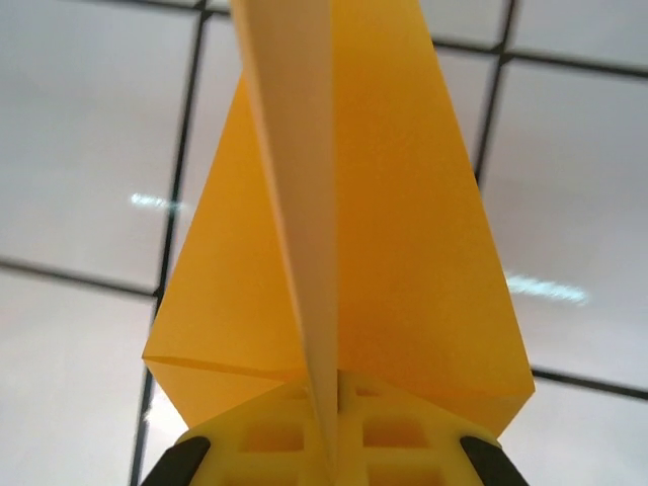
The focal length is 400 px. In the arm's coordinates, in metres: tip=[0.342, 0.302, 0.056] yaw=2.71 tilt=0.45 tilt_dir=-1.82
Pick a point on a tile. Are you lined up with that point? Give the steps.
Tile: at (565, 197)
Spot straight below the gripper: (343, 343)
Gap right in the picture ≈ 0.074 m
Gap up in the picture ≈ 0.048 m
Picture right, in the arm's axes = (cos(yaw), sin(yaw)) = (cos(2.71), sin(2.71)) = (-0.908, 0.418)
Picture up, in the arm's axes = (-sin(yaw), cos(yaw)) = (-0.418, -0.908)
Move = gap right · picture right + gap up · picture up = 0.074 · (-0.908, 0.418) + 0.048 · (-0.418, -0.908) = (-0.087, -0.013) m
New position = tip + move = (0.342, 0.302) + (-0.087, -0.013) = (0.255, 0.289) m
Distance to move = √((-0.087)² + (-0.013)²) = 0.088 m
Lined up (within 0.02 m)? 0.088 ≥ 0.02, so no
